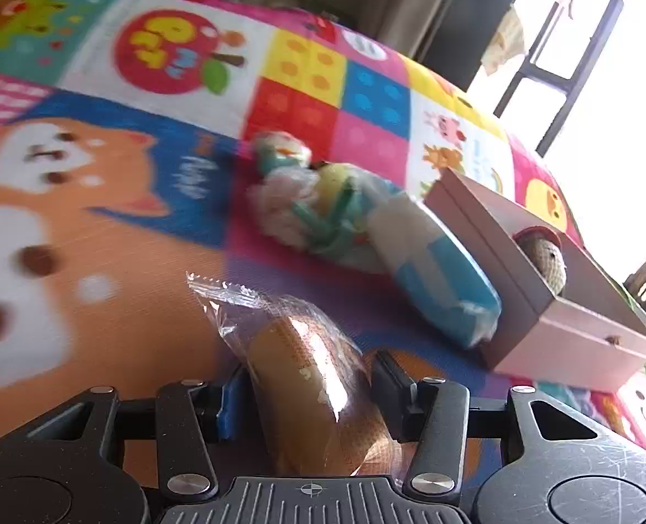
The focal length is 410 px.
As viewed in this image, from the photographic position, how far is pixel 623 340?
26.8 cm

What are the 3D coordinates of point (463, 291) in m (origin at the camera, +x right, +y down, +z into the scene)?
(0.077, 0.016, 0.217)

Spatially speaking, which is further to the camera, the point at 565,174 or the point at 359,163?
the point at 565,174

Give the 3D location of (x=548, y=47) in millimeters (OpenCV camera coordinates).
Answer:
(1791, -1689, 2581)

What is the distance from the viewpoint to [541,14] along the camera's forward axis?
262.1cm

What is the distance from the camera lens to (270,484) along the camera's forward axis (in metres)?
0.061

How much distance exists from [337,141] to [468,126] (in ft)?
0.796

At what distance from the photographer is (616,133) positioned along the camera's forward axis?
204.0cm

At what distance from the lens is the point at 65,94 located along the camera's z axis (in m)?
0.314

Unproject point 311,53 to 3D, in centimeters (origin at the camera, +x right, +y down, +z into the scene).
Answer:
(-1.2, -25.7, 46.4)

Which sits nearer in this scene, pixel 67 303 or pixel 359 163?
pixel 67 303

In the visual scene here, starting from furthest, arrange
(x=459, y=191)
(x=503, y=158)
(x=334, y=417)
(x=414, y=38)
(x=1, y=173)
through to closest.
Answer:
1. (x=414, y=38)
2. (x=503, y=158)
3. (x=459, y=191)
4. (x=1, y=173)
5. (x=334, y=417)

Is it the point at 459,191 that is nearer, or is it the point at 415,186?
the point at 459,191

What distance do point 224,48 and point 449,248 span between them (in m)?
0.349

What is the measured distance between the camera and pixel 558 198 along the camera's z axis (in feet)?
2.074

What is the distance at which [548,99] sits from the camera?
2551mm

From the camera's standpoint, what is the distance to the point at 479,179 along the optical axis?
53.7 cm

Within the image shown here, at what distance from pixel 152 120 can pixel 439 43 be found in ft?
3.001

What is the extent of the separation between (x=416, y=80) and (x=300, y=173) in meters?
0.379

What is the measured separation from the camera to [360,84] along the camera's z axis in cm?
48.7

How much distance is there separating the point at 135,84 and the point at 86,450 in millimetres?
389

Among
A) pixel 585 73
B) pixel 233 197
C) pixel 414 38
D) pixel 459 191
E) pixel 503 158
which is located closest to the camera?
pixel 233 197

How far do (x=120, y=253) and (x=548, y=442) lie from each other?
19.7cm
